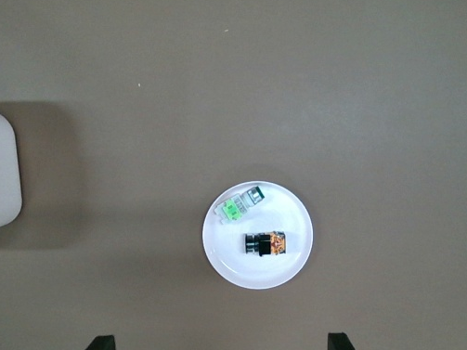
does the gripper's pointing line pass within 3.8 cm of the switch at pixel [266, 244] no
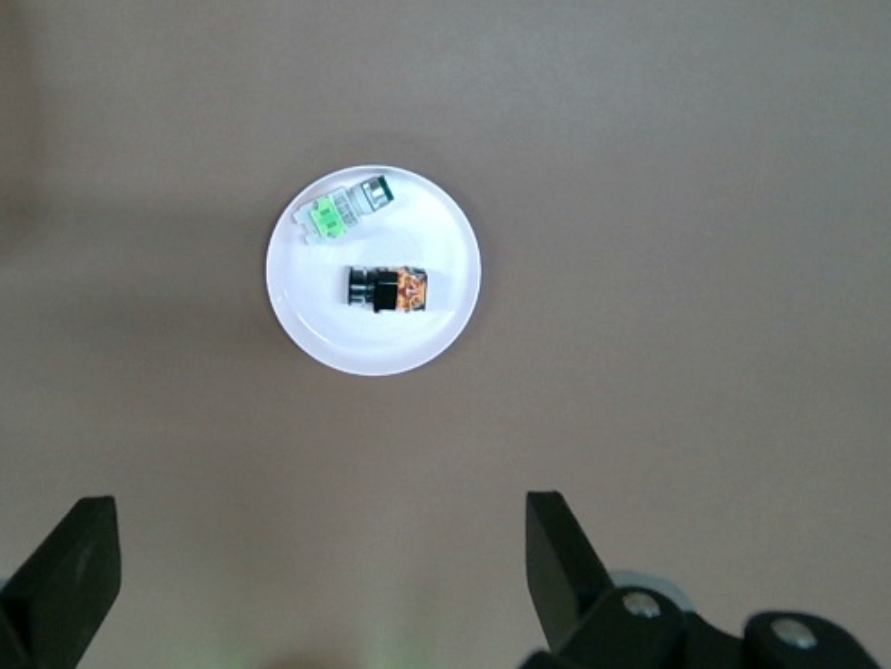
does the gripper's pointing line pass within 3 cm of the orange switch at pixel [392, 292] no
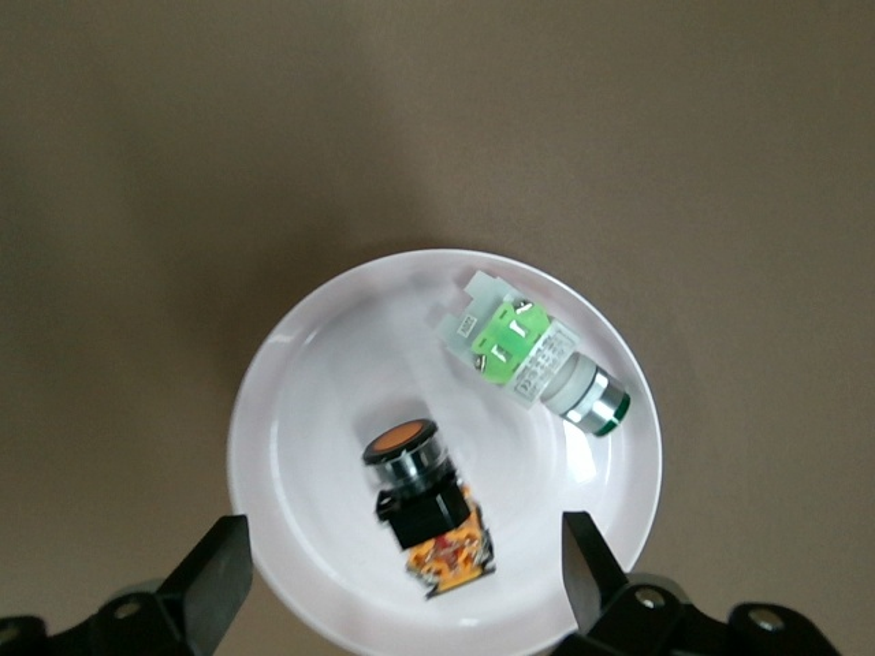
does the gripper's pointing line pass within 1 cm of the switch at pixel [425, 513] no
